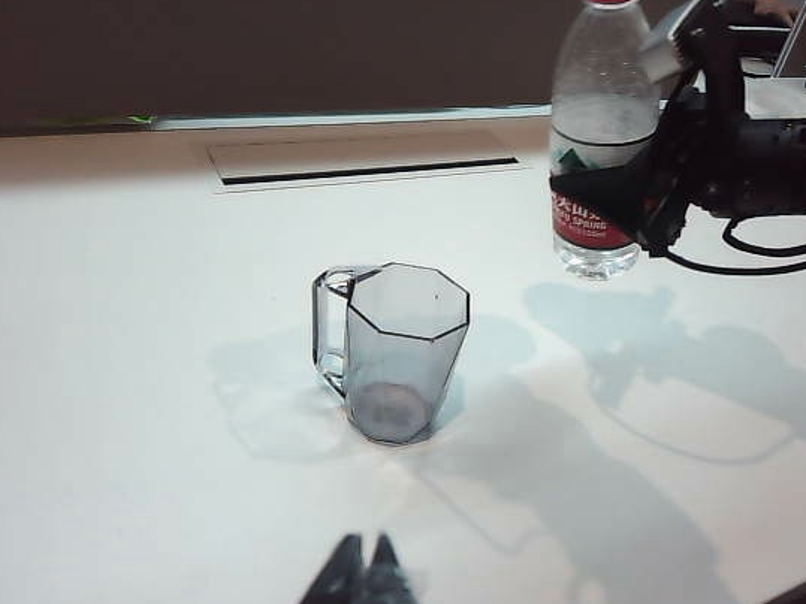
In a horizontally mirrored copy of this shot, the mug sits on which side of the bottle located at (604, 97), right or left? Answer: right
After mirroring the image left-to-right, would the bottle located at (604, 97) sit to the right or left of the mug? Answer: left
